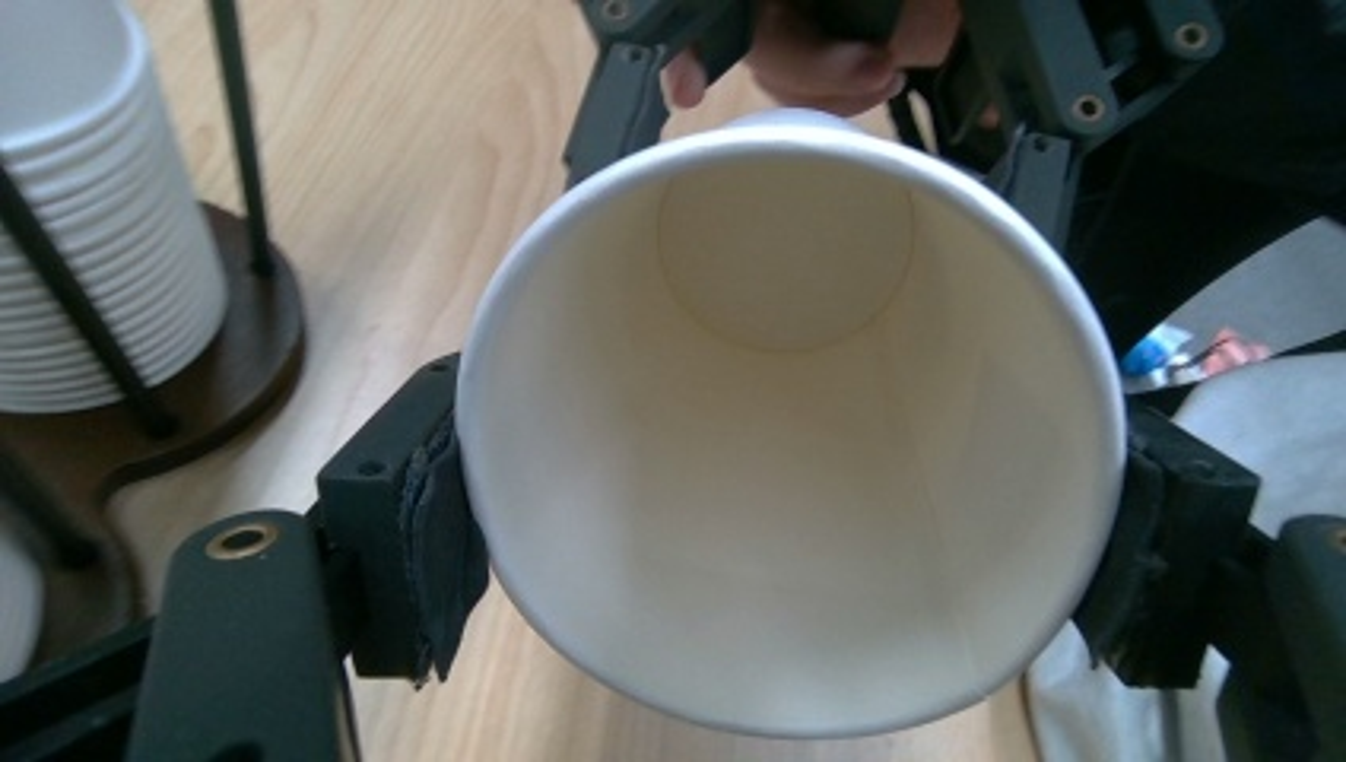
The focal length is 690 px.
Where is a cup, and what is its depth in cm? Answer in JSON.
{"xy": [792, 395], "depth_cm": 14.0}
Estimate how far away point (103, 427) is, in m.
0.186
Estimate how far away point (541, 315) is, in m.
0.083
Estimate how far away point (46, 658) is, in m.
0.155
